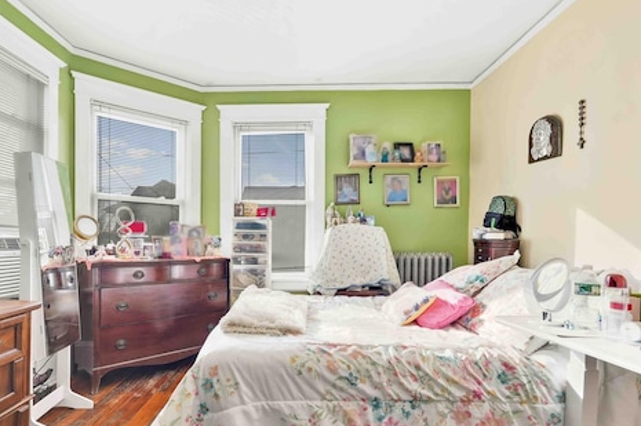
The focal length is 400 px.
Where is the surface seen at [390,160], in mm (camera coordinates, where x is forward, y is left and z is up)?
(4038, -661, 494)

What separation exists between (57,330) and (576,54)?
143 inches

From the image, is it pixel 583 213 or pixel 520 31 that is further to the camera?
pixel 520 31

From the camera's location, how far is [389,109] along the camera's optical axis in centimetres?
416

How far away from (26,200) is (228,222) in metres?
1.99

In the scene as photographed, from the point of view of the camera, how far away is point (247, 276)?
12.6ft

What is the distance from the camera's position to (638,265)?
82.5 inches

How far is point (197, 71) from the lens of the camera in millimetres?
3754

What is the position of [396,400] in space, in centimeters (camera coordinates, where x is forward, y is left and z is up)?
(157, -29, -74)

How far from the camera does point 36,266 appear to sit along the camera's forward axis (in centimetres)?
220

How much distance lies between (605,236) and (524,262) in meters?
0.86

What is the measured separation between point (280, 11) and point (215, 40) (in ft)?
2.16

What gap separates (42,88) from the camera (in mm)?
3036

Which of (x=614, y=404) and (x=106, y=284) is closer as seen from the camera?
(x=614, y=404)

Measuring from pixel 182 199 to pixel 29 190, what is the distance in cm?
176

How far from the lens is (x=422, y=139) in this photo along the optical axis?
4149 mm

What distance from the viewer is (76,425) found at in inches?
88.6

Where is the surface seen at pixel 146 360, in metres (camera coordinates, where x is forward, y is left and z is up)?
(3.02, 1.39, -1.17)

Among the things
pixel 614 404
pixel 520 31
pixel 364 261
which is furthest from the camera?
pixel 364 261

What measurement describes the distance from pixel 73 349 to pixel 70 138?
1.77 metres

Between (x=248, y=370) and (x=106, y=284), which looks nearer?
(x=248, y=370)

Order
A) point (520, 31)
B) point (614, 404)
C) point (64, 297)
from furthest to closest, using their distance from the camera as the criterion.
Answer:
1. point (520, 31)
2. point (64, 297)
3. point (614, 404)

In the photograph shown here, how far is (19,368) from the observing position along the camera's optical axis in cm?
184
